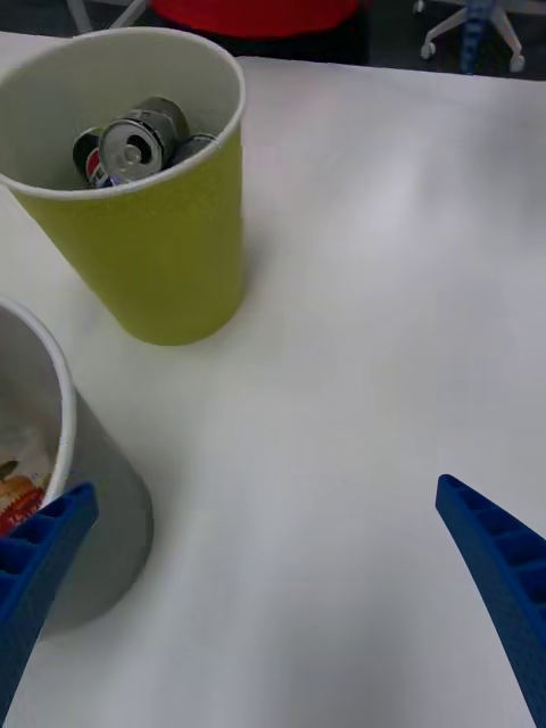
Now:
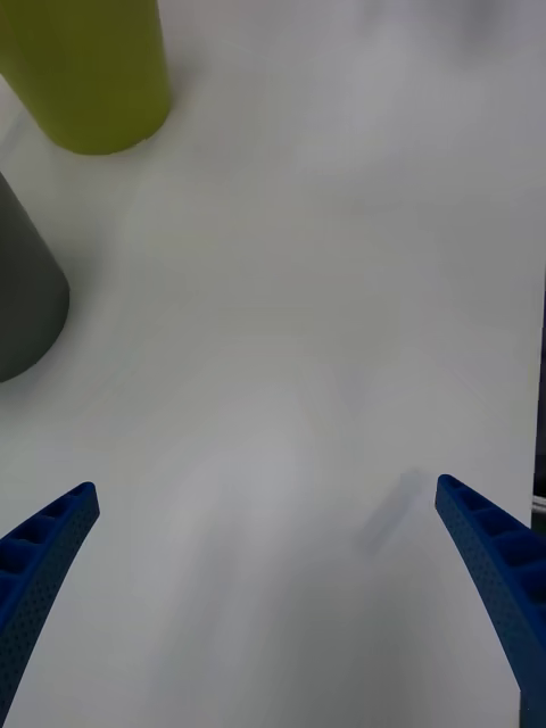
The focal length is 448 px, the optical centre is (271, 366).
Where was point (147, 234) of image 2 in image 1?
[231, 439]
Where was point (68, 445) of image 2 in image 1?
[162, 710]
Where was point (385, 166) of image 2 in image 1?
[470, 355]
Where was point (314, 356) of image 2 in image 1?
[425, 590]
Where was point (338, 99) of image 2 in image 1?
[412, 280]
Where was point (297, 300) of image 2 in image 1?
[398, 519]
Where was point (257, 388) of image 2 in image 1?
[367, 632]
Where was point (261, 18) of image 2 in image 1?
[324, 193]
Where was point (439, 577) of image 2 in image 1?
out of view
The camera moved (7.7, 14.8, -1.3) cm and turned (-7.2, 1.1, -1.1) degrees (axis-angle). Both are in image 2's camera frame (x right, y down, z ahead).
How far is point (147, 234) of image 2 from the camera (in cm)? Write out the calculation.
Match in image 1: (231, 439)
Lens distortion: small
Corrected for the turn = (231, 439) rotated by (7.2, -1.1, 1.1) degrees = (222, 381)
Shift in y = 381 − 234 = 147 px
Pixels from centre = 381 − 366 = 15 px
Depth = (focal length × move down − pixels from centre × move ahead) / shift = (448 × 14.8 − 15 × (-1.3)) / 147 = (6630.4 − (-19.5)) / 147 = 6649.9 / 147 = 45.2 cm
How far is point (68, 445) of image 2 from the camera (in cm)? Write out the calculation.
Match in image 1: (162, 710)
Lens distortion: small
Corrected for the turn = (162, 710) rotated by (7.2, -1.1, 1.1) degrees = (157, 627)
Shift in y = 627 − 445 = 182 px
Pixels from centre = 627 − 366 = 261 px
Depth = (focal length × move down − pixels from centre × move ahead) / shift = (448 × 14.8 − 261 × (-1.3)) / 182 = (6630.4 − (-339.3)) / 182 = 6969.7 / 182 = 38.3 cm
